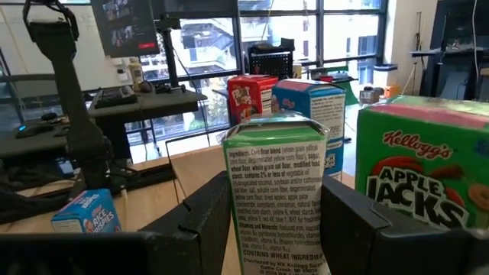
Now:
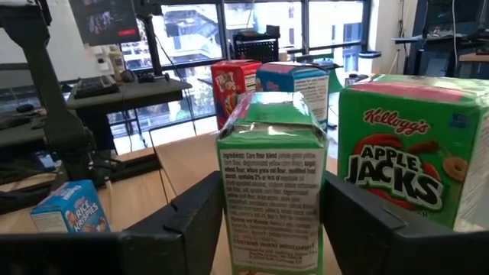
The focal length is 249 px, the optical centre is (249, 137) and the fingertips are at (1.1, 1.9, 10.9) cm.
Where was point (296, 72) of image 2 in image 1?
[312, 91]
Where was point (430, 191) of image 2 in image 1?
[454, 218]
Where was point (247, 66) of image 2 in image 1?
[263, 81]
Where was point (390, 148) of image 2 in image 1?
[411, 171]
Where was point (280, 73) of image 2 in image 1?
[297, 91]
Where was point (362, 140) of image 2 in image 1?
[381, 162]
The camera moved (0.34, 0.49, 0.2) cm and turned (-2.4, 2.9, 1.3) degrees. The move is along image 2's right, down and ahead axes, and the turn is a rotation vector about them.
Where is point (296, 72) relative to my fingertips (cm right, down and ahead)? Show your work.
In image 1: (312, 91)
Lens distortion: small
Corrected for the turn = (312, 91) rotated by (2.4, -2.9, -1.3) degrees = (298, 79)
Shift in y = 79 - 72 = 7 px, too small to triangulate
Depth ≈ 21.4 cm
Right of the camera = (x - centre x) * depth / focal length = (296 - 249) * 21.4 / 249 = 4.0 cm
Down from the camera = (y - centre y) * depth / focal length = (72 - 137) * 21.4 / 249 = -5.6 cm
From the fingertips = (right, down, depth) - fingertips = (4.0, -5.6, 21.4) - (1.1, 1.9, 10.9) = (2.9, -7.5, 10.5) cm
Would the fingertips close on that exact spot? no
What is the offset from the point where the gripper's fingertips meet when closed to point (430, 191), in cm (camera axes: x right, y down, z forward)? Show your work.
In image 1: (454, 218)
Lens distortion: small
Corrected for the turn = (454, 218) rotated by (2.4, -2.9, -1.3) degrees = (433, 199)
Shift in y = 199 - 191 = 8 px, too small to triangulate
Depth ≈ 12.9 cm
Right of the camera = (x - centre x) * depth / focal length = (430 - 249) * 12.9 / 249 = 9.4 cm
Down from the camera = (y - centre y) * depth / focal length = (191 - 137) * 12.9 / 249 = 2.8 cm
From the fingertips = (right, down, depth) - fingertips = (9.4, 2.8, 12.9) - (1.1, 1.9, 10.9) = (8.3, 0.9, 2.0) cm
Would the fingertips close on that exact spot? no
